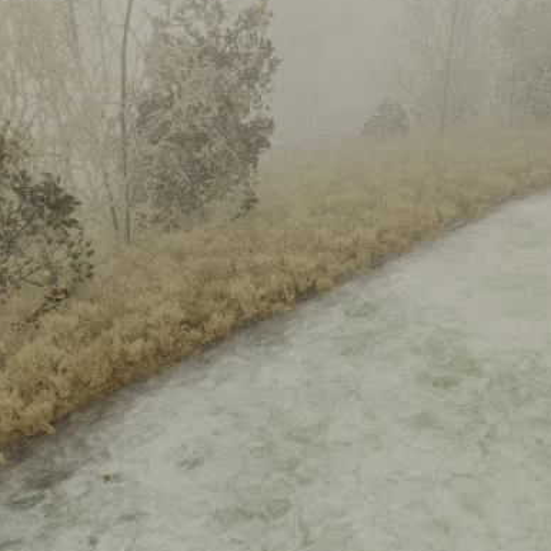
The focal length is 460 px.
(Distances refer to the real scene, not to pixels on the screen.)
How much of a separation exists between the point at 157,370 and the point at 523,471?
4345mm

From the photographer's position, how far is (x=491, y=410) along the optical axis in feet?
17.5

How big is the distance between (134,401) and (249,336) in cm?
204

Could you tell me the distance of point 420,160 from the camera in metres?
16.8

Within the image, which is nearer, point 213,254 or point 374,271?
point 374,271

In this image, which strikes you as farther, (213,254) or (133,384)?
(213,254)

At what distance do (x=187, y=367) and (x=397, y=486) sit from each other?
3.08 metres

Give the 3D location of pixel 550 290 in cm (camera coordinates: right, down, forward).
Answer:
(436, 26, 786)

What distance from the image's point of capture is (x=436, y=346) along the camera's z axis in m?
6.52

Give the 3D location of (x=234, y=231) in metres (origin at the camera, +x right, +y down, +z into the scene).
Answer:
(-0.98, -0.99, 10.53)

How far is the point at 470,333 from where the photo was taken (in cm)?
679

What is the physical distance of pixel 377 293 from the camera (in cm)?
806

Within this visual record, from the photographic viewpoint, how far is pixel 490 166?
14.0 meters

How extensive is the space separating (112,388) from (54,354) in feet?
3.08

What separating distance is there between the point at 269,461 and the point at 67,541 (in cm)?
204

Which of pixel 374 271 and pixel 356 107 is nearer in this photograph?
pixel 374 271

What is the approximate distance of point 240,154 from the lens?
11795mm

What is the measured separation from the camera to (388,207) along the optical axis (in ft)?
36.2

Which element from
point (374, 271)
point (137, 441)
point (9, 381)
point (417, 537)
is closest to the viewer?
point (417, 537)

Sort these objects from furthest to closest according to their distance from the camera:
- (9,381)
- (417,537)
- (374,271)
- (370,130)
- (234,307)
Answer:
(370,130), (374,271), (234,307), (9,381), (417,537)

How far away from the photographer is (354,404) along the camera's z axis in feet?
18.0
